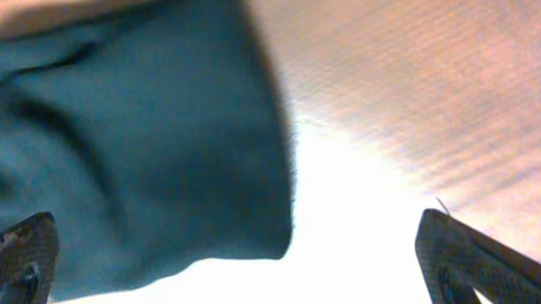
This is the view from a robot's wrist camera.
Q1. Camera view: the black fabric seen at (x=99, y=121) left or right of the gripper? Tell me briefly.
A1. Left, no doubt.

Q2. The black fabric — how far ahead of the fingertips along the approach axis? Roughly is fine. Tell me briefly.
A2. Approx. 107 mm.

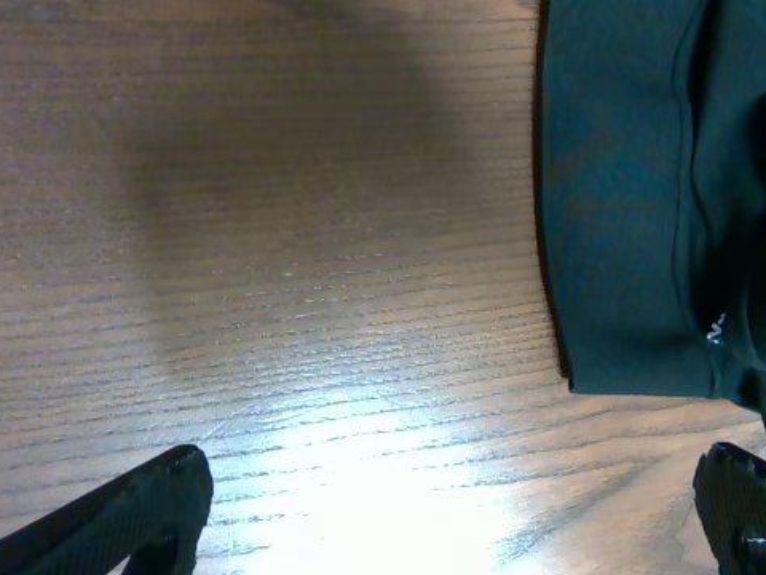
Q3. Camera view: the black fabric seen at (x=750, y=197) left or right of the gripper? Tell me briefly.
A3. Right, no doubt.

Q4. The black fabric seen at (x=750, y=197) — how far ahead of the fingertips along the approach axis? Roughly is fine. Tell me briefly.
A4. Approx. 133 mm.

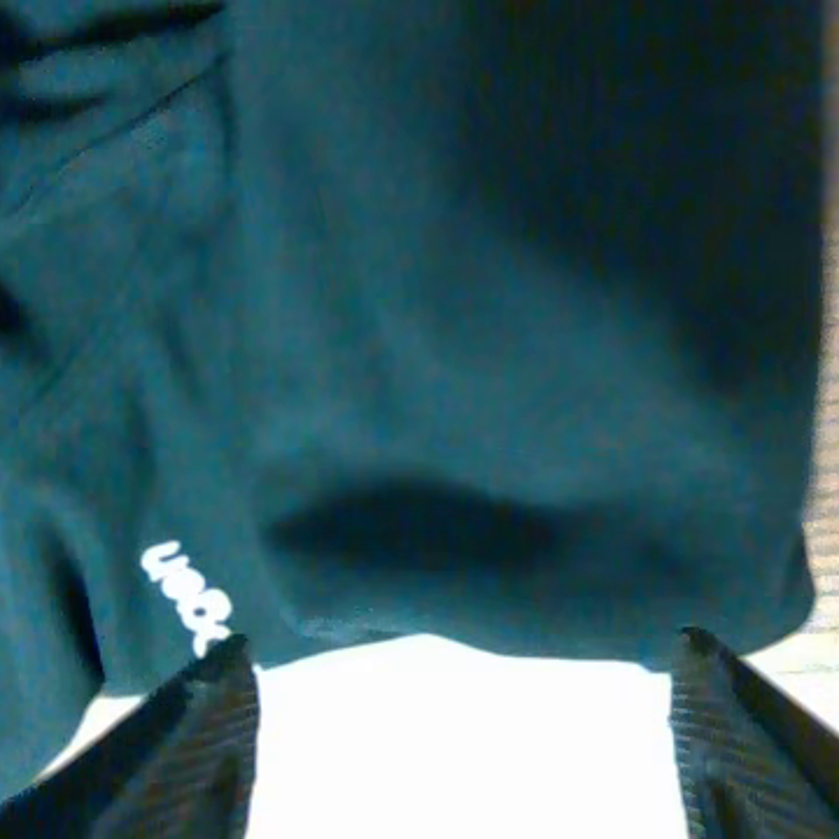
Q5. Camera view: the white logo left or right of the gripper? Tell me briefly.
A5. Left, no doubt.

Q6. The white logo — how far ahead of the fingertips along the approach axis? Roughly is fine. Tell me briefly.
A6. Approx. 76 mm.

